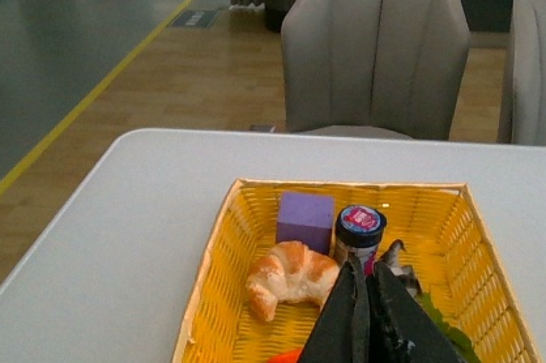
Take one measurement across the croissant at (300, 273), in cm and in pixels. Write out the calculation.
Real span ≈ 9.1 cm
Edges: (247, 289), (335, 264)
Apparent span = √((335 - 247)² + (289 - 264)²) = 91 px
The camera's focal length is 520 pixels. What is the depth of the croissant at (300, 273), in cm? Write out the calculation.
Depth = focal length · real span / apparent span = 520 · 9.1 / 91 = 52.0 cm
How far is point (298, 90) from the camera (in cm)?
125.6
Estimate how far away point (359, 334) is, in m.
0.08
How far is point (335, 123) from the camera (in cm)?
133.7
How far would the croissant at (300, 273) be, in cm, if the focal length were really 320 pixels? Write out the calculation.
Depth = focal length · real span / apparent span = 320 · 9.1 / 91 = 32.0 cm
